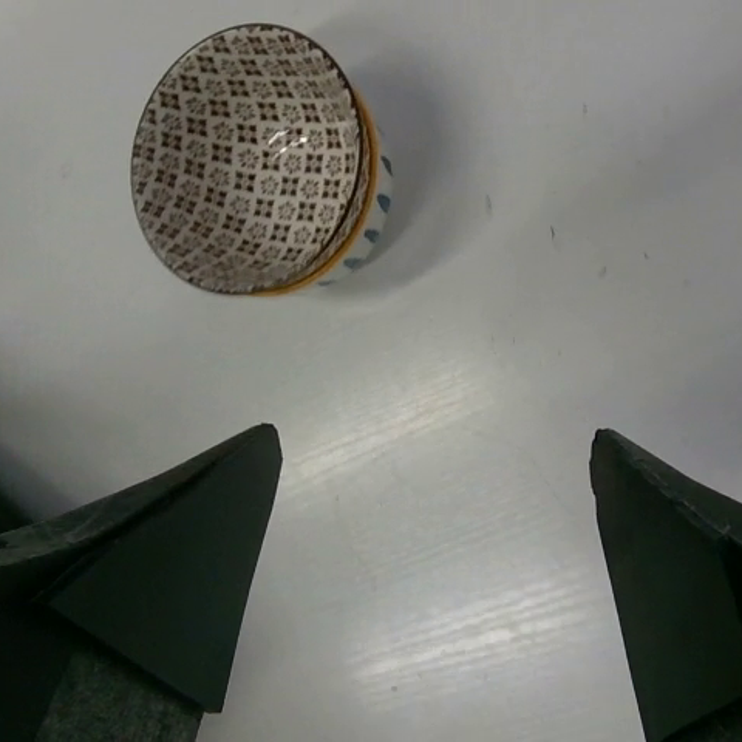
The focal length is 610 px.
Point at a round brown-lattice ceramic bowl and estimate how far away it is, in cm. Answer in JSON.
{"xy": [248, 155], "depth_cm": 30.9}
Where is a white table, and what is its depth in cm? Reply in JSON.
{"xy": [642, 232], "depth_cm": 27.7}
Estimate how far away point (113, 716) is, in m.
0.081
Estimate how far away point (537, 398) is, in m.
0.291
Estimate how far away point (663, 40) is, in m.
0.275
